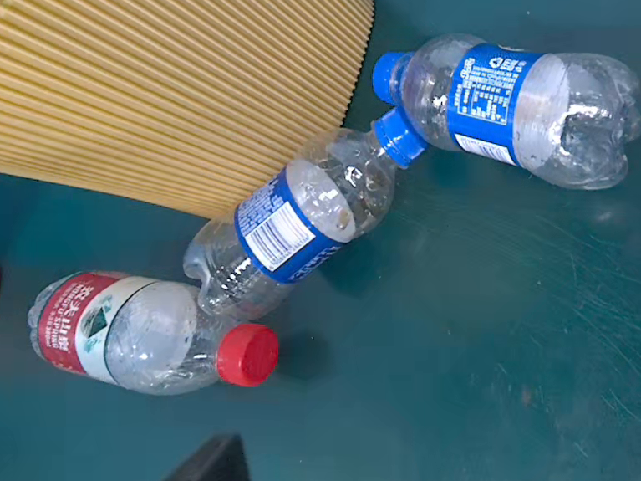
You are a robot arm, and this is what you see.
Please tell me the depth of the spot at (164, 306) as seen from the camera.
It's 38.8 cm away.
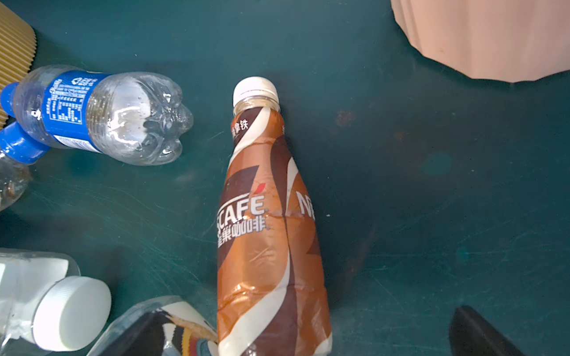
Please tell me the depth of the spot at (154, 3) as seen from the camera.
It's 29.5 cm away.
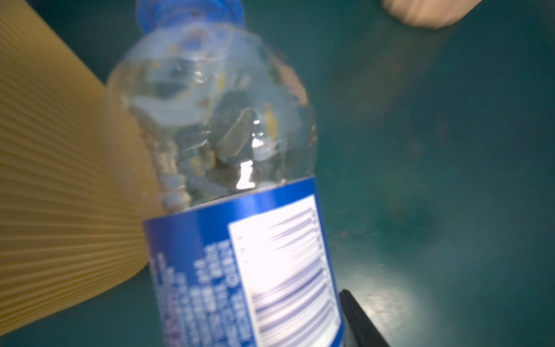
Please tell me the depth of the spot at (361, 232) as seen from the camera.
It's 21.5 cm away.
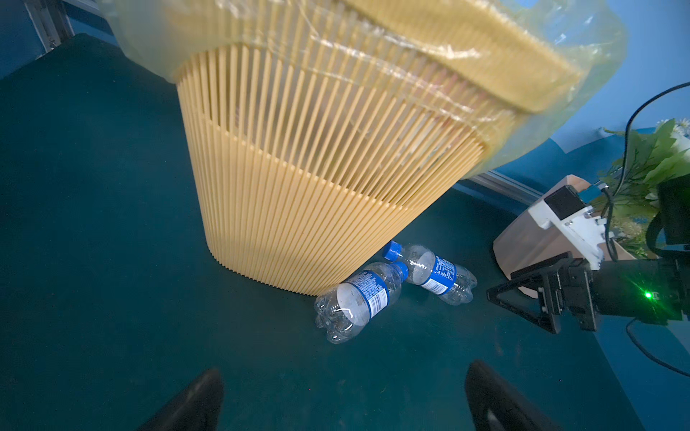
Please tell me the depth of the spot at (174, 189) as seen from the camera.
It's 32.7 cm away.
